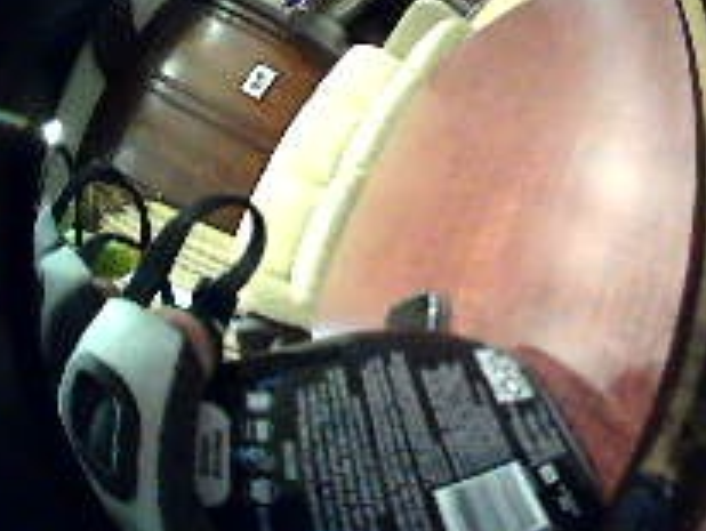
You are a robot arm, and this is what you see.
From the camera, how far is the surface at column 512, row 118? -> 19.7 cm
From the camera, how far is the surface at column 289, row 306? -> 105.6 cm
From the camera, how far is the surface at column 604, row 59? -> 9.8 cm
